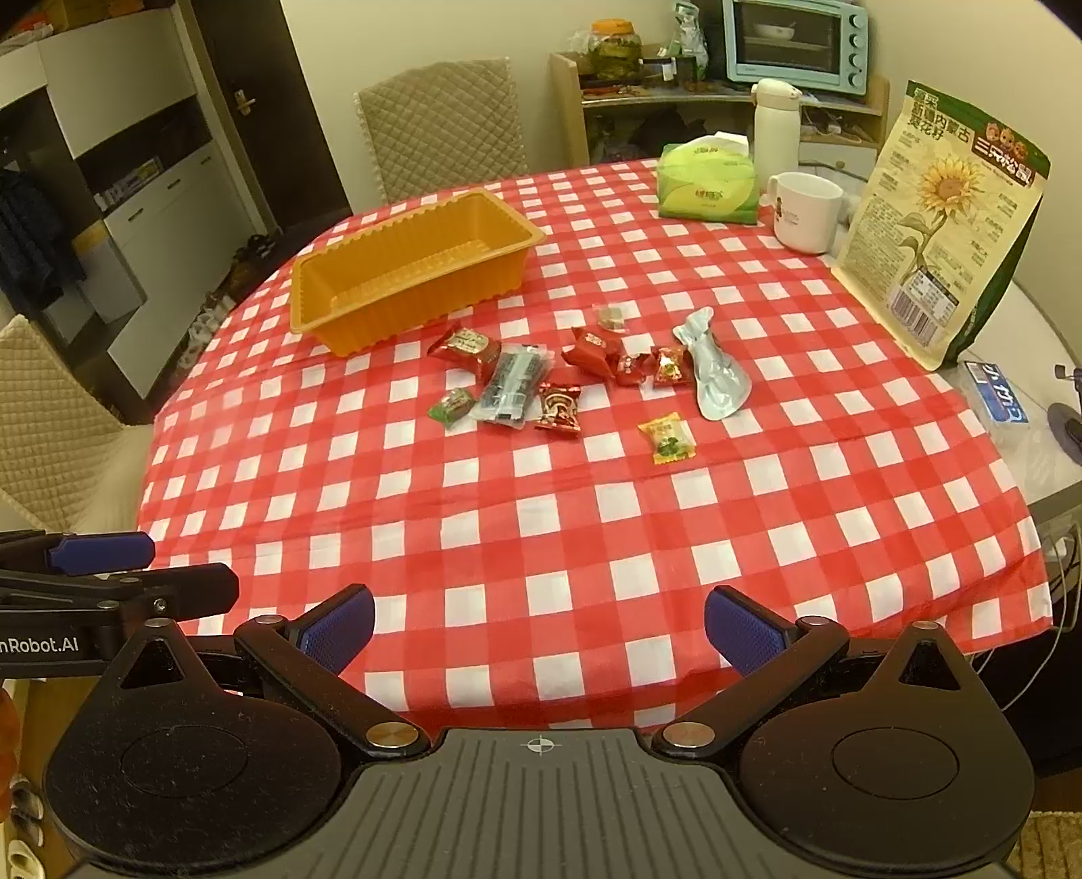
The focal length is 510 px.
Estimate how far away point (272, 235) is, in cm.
278.8
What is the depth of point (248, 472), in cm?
42.7
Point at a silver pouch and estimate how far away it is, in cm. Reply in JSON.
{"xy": [713, 368], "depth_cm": 38.7}
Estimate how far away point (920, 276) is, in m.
0.358
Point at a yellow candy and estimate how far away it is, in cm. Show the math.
Position in the image: (667, 438)
Edge pixels: (660, 417), (676, 461)
Size in the image = √((676 − 660)² + (461 − 417)²) = 47 px
True size ≈ 3.5 cm
Distance from the camera = focal length × true size / size in the image = 510 × 3.5 / 47 = 38.0 cm
